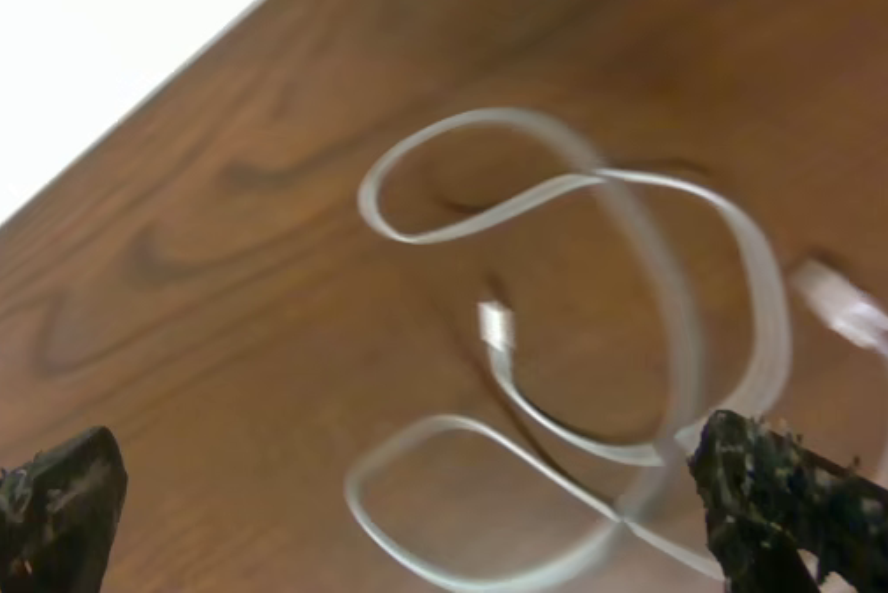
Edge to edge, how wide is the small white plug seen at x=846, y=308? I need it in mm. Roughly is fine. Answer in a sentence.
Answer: That'd be about 17 millimetres.
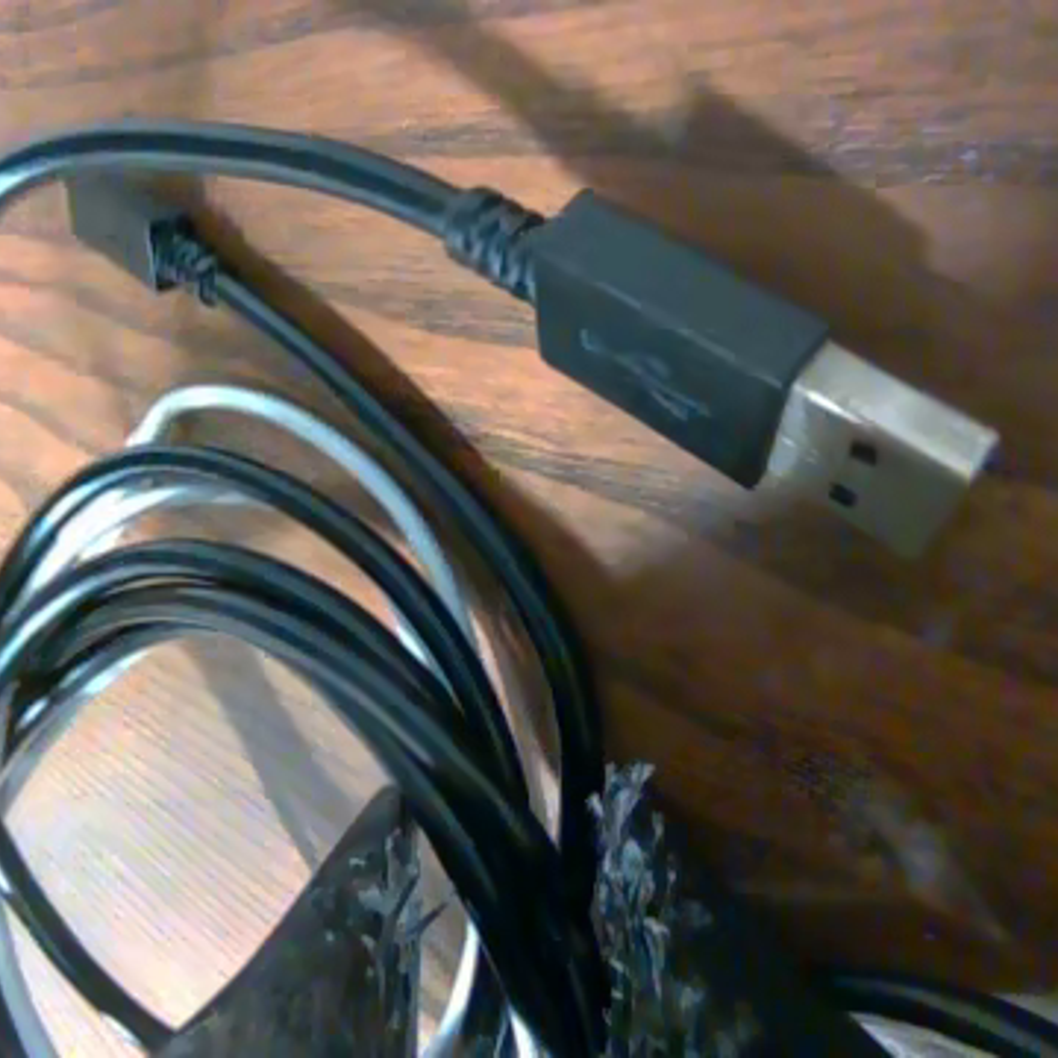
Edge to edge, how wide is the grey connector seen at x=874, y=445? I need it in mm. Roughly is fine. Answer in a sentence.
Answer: That'd be about 13 millimetres.
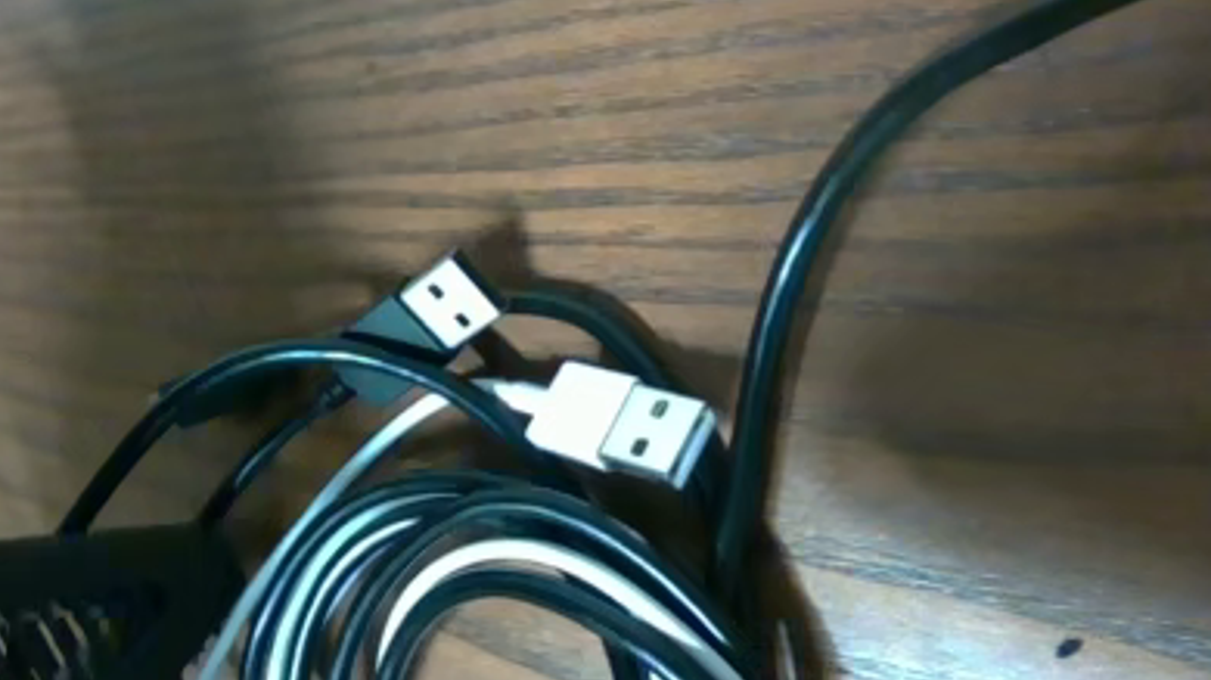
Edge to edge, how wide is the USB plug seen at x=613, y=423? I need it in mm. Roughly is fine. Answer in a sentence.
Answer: That'd be about 14 millimetres.
